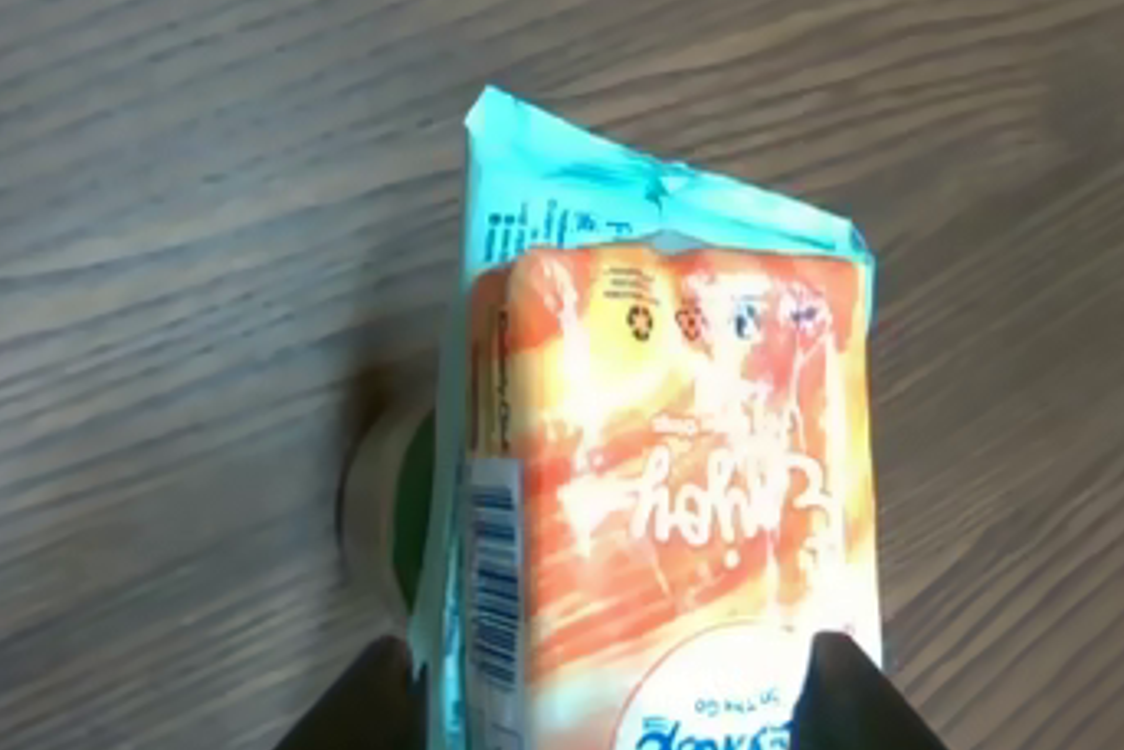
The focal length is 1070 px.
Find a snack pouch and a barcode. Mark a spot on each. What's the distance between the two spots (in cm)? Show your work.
Snack pouch: pixel (650, 499), depth: about 13.5 cm
Barcode: pixel (499, 594), depth: about 13.5 cm
Offset across the image: about 2.3 cm
Depth offset = 13.5 - 13.5 = 0.0 cm
Total distance = sqrt(offset across the image^2 + depth offset^2) = sqrt(2.3^2 + 0.0^2) = 2.3 cm
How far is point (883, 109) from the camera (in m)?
0.322
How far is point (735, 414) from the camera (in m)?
0.141
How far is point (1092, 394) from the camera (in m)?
0.337
